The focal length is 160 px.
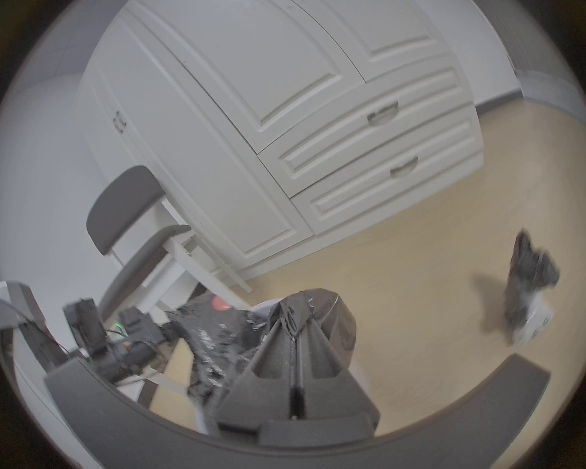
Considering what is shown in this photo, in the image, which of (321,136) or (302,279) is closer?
(321,136)

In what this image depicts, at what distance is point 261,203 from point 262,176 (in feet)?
0.334

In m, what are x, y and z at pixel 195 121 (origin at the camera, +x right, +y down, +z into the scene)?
(-0.329, -0.382, 0.412)

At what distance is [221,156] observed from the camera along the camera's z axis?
48.0 cm

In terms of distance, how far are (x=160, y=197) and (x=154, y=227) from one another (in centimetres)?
33.1

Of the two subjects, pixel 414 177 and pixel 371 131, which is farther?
pixel 414 177

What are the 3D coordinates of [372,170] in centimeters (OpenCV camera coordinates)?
(25.6, -20.9, 45.9)

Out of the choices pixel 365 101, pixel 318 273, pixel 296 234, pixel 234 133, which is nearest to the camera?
pixel 365 101

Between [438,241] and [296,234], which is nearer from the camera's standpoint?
[438,241]

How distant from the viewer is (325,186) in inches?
20.03

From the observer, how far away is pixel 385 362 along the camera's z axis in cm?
23.7

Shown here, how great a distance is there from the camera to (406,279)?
34.5cm

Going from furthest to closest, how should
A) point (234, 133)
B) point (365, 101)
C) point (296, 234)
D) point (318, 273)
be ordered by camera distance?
1. point (296, 234)
2. point (318, 273)
3. point (234, 133)
4. point (365, 101)

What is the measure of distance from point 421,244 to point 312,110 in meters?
0.499

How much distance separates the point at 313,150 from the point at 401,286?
1.482 feet

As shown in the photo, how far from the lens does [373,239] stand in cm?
52.8

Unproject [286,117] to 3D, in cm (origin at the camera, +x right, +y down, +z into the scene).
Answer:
(-1.8, -34.4, 40.0)

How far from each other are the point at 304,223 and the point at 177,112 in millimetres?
630

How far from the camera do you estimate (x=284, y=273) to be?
70.5 centimetres

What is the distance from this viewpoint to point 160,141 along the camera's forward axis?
44.7cm

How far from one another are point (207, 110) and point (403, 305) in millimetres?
786

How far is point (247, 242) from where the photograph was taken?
26.87 inches

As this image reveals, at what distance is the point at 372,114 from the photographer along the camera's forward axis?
359 millimetres
